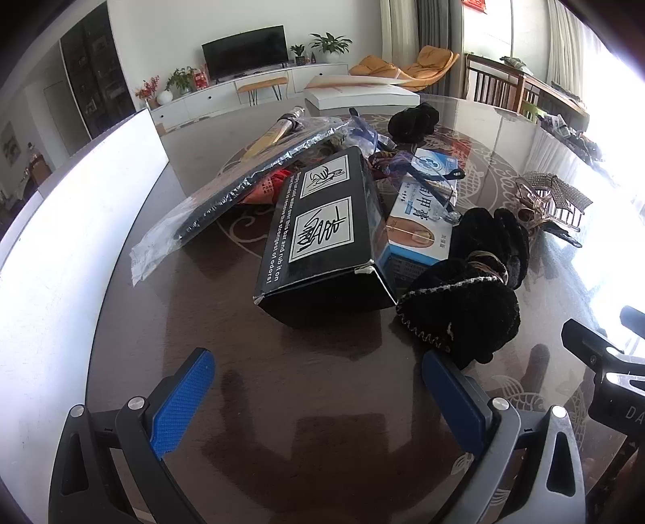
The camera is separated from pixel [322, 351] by 12.4 cm.
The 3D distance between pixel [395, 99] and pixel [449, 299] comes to 44.5 cm.
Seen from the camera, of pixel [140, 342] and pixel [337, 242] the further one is pixel [140, 342].
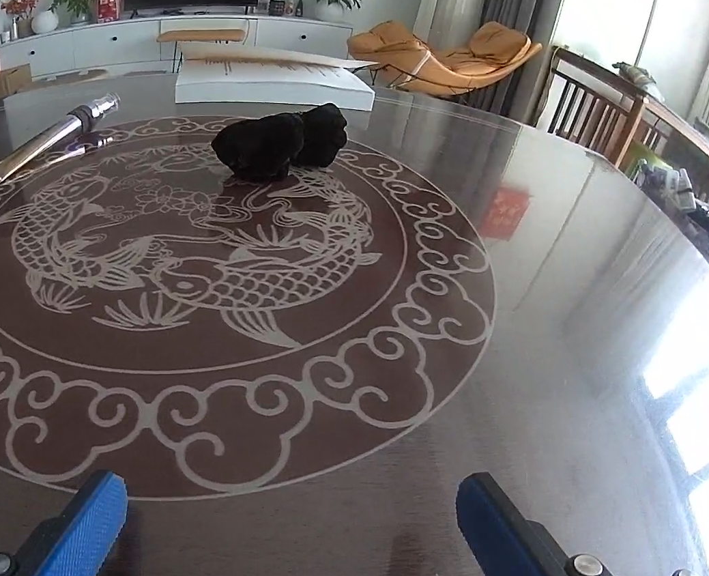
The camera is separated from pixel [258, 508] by 12.6 cm.
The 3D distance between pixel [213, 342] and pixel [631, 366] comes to 26.3 cm.
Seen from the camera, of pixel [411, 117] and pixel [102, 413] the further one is pixel [411, 117].
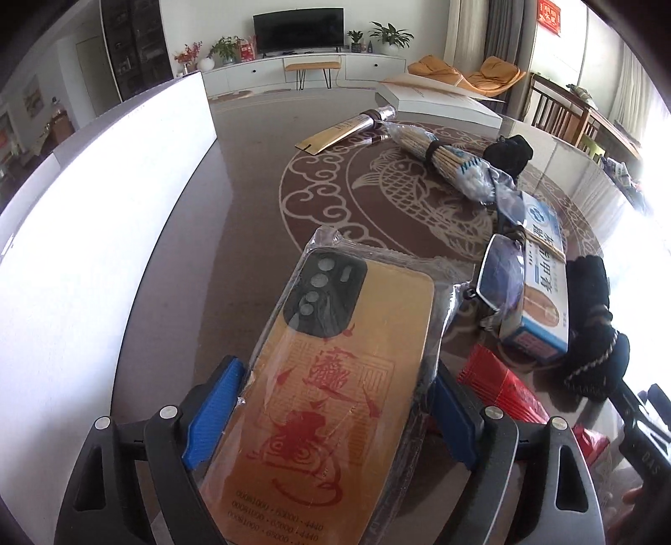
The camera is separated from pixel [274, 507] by 7.3 cm.
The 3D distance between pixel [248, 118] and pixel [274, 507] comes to 42.7 cm.
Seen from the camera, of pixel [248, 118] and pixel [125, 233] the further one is pixel [248, 118].
